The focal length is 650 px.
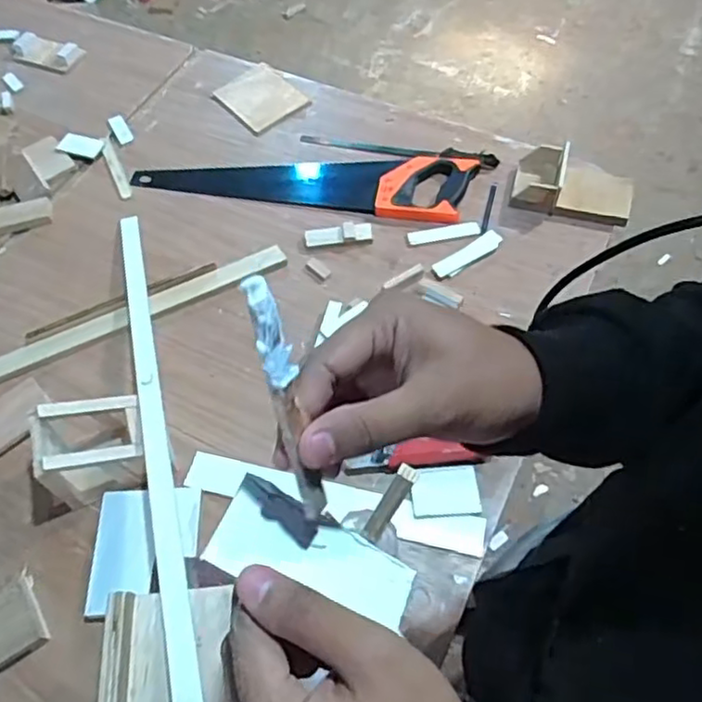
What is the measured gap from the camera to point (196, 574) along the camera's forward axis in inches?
24.74

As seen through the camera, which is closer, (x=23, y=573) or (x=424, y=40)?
(x=23, y=573)

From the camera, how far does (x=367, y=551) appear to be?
0.301 meters

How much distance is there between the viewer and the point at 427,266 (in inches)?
35.75

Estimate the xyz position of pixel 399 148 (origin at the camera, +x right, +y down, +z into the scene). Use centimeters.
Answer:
(7.6, -31.7, 101.6)

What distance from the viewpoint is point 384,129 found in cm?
105.7

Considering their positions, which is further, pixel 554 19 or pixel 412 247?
pixel 554 19

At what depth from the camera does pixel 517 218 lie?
0.942 meters

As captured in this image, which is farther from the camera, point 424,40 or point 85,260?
point 424,40

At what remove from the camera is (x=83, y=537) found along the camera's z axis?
739 mm

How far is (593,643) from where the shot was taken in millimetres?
362

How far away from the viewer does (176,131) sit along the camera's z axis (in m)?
1.071

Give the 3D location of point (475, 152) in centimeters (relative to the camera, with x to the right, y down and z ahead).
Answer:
(19.3, -30.8, 100.6)

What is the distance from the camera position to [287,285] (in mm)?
901

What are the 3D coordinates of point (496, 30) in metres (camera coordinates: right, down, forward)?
(0.532, -1.171, 2.350)

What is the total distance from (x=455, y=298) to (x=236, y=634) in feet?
2.175

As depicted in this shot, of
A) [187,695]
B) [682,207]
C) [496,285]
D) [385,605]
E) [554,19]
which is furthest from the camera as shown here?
[554,19]

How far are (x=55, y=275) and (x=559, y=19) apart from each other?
222.2cm

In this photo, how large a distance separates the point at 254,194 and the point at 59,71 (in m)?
0.502

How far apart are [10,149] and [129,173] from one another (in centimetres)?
21.1

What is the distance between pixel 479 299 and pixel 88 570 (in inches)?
22.65

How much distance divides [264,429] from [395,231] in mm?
346

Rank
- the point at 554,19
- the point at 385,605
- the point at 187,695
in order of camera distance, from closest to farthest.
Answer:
the point at 385,605
the point at 187,695
the point at 554,19
